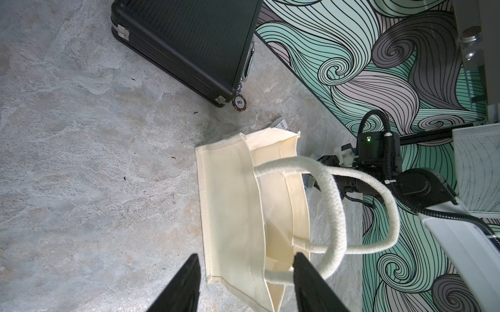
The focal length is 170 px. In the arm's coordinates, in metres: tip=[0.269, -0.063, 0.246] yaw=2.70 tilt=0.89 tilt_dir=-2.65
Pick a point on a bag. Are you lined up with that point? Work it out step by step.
Bag: pixel (232, 205)
Where the gripper would land, going straight down: (158, 218)
Error right in the image ≈ 0.085 m
Error up in the image ≈ 0.019 m
Image right, in the arm's axes = (cos(yaw), sin(yaw)) = (cos(2.70), sin(2.70)) = (-0.904, 0.427)
Image up, in the arm's axes = (-sin(yaw), cos(yaw)) = (-0.427, -0.904)
Move = error right * image right + error up * image up = 0.085 * (-0.904, 0.427) + 0.019 * (-0.427, -0.904) = (-0.085, 0.019) m
Goal = tip + move = (0.269, -0.063) + (-0.085, 0.019) = (0.184, -0.044) m
Distance to move = sqrt((-0.085)^2 + 0.019^2) = 0.087 m
Lined up (within 0.02 m)? 0.087 >= 0.02, so no
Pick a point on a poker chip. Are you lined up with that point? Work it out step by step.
Poker chip: pixel (240, 102)
Where the gripper would land, going straight down: (158, 218)
Error right in the image ≈ 0.158 m
Error up in the image ≈ 0.243 m
Image right, in the arm's axes = (cos(yaw), sin(yaw)) = (cos(2.70), sin(2.70)) = (-0.904, 0.427)
Image up, in the arm's axes = (-sin(yaw), cos(yaw)) = (-0.427, -0.904)
Move = error right * image right + error up * image up = 0.158 * (-0.904, 0.427) + 0.243 * (-0.427, -0.904) = (-0.247, -0.152) m
Goal = tip + move = (0.269, -0.063) + (-0.247, -0.152) = (0.022, -0.215) m
Distance to move = sqrt((-0.247)^2 + (-0.152)^2) = 0.290 m
Lined up (within 0.02 m)? 0.290 >= 0.02, so no
